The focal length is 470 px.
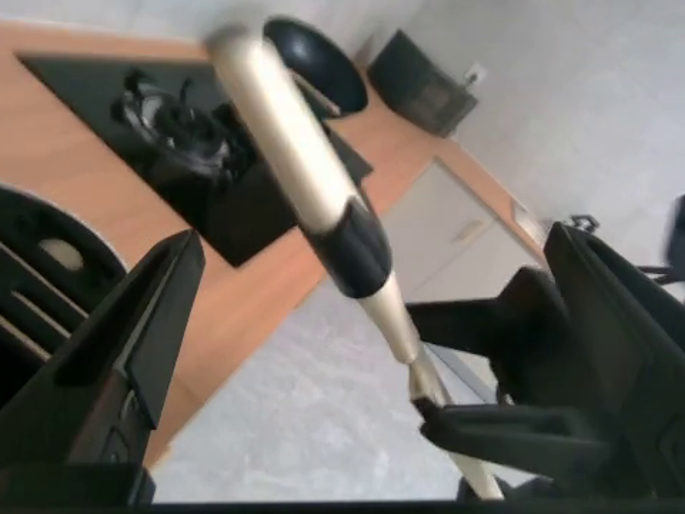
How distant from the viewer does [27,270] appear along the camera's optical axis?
0.21 metres

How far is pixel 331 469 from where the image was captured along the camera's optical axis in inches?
59.76

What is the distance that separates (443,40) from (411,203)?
2.457ft

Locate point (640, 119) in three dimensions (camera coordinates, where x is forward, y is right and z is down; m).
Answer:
(1.808, 1.166, -0.539)

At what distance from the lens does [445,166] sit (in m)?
1.72

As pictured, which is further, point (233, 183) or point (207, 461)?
point (207, 461)

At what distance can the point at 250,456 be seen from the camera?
1344mm

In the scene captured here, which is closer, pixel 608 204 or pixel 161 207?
pixel 161 207

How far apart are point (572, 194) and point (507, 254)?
1.606 ft

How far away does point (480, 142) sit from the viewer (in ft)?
6.65

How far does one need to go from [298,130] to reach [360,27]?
1.73m

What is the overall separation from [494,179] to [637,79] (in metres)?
0.64

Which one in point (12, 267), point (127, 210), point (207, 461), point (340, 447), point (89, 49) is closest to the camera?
point (12, 267)

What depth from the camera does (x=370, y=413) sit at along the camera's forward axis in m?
1.81

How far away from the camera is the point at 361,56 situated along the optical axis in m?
1.85

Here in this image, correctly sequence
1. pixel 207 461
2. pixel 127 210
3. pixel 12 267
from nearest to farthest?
pixel 12 267 → pixel 127 210 → pixel 207 461

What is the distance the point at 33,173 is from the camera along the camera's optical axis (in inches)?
19.50

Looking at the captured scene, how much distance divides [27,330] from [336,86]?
3.379ft

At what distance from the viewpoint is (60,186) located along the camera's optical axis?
1.663 feet

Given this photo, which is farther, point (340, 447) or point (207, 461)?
point (340, 447)

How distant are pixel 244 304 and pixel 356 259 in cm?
46.6

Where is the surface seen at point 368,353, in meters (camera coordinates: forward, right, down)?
(2.038, 0.116, 0.423)

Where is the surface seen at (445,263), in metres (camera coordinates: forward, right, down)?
(1.824, 0.406, 0.025)
